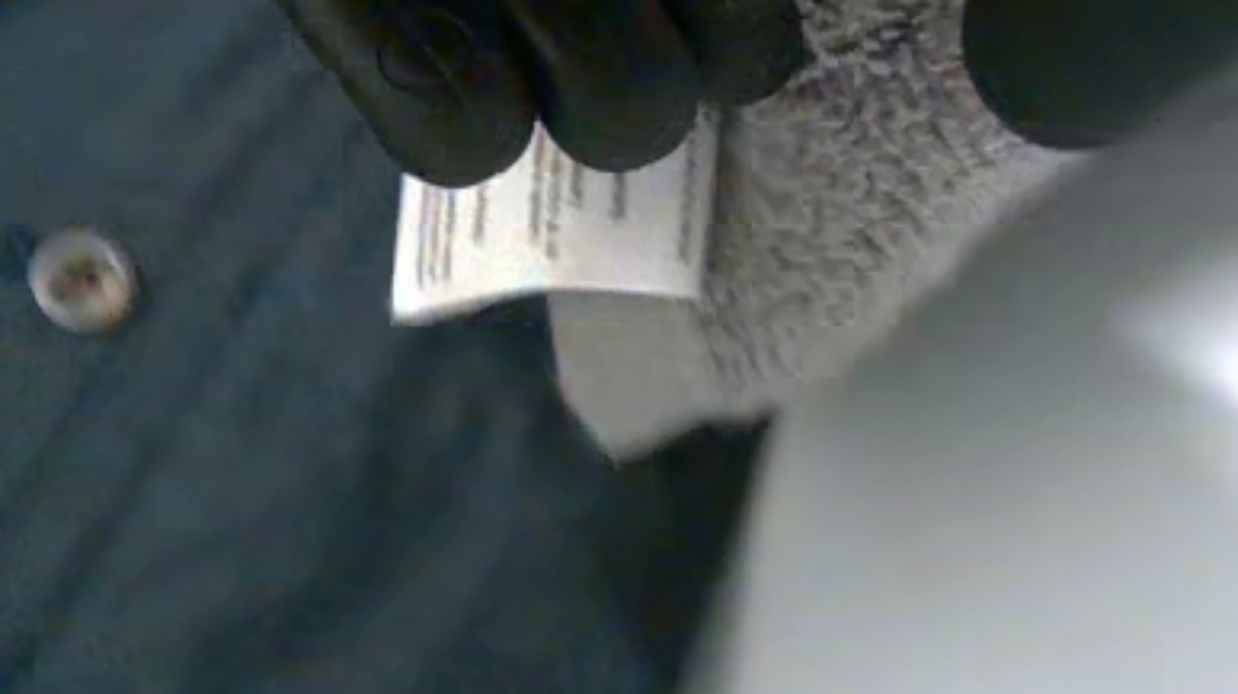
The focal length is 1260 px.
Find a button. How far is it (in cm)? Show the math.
Position in the image: (84, 279)
Edge pixels: (81, 228), (81, 334)
Size in pixels = 334 - 228 = 106 px
Physical size ~ 1.8 cm
Depth = focal length * physical size / size in pixels = 1260 * 1.8 / 106 = 21.4 cm
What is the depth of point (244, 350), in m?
0.204
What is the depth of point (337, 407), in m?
0.206
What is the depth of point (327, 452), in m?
0.201
